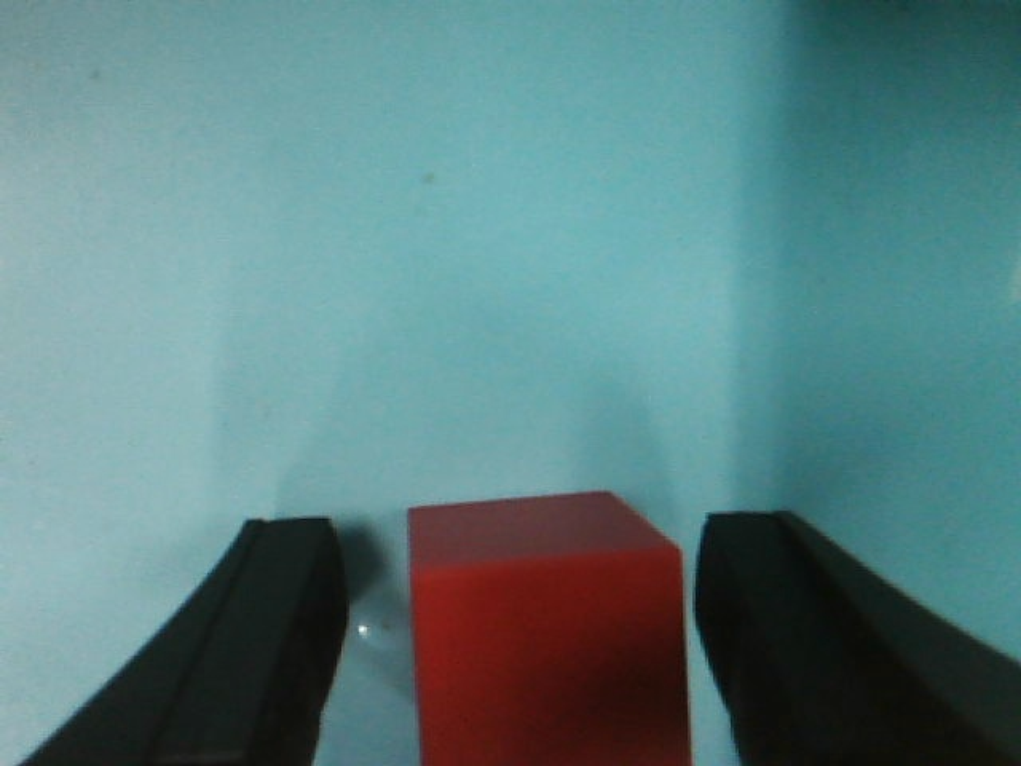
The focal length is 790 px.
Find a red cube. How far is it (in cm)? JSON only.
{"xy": [551, 640], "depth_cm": 11.3}
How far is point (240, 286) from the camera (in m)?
0.140
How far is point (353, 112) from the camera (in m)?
0.143
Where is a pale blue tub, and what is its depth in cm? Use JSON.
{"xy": [480, 240], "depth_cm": 14.7}
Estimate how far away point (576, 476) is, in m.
0.150
